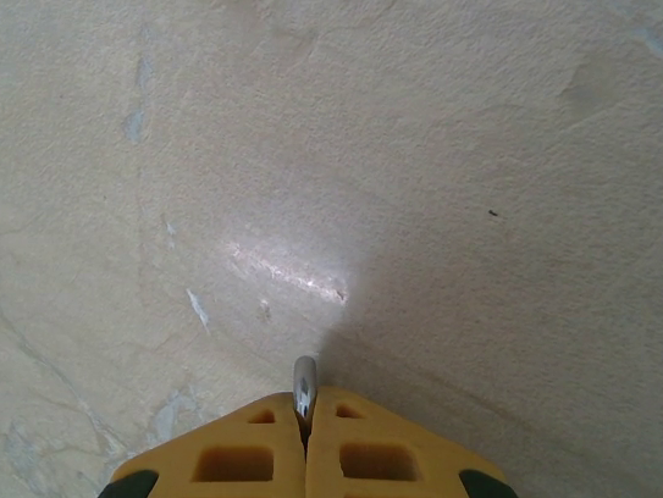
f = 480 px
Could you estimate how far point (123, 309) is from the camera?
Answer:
Approximately 12.3cm.
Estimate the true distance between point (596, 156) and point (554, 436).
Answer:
Approximately 4.9cm.
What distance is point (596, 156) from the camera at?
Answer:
Approximately 7.4cm.
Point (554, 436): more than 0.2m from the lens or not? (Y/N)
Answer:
N.
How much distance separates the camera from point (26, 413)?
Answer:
Approximately 15.4cm.
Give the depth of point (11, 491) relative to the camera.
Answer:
Approximately 17.1cm.
